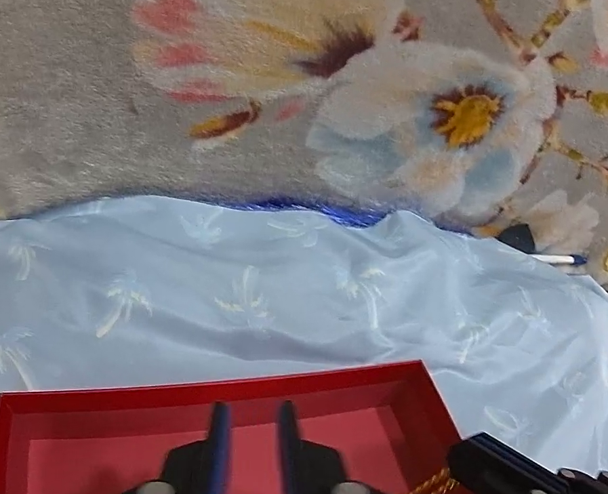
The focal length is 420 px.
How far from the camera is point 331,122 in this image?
1.063 ft

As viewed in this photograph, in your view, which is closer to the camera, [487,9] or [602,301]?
[487,9]

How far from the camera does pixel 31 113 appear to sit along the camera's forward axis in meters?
0.26

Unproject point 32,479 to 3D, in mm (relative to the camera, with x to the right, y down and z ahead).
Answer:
(-145, 123, 164)

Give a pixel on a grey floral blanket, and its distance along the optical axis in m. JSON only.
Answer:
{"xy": [253, 32], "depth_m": 0.257}

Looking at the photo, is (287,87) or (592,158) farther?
(592,158)

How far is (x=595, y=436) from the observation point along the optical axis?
27.9 cm

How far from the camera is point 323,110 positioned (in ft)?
1.03

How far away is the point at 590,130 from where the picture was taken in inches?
13.15

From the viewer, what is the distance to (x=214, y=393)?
20.1 cm

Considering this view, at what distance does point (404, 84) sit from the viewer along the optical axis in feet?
0.99

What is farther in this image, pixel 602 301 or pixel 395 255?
pixel 602 301

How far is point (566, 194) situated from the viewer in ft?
1.32

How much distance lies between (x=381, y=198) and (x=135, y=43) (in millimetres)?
252

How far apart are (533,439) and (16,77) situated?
1.551 feet

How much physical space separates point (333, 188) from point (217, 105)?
0.13m

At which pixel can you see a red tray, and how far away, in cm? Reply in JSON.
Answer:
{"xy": [186, 398], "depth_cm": 19.6}

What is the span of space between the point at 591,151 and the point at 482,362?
25.7 cm

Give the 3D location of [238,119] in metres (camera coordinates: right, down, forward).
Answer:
(-0.048, -0.099, 0.310)
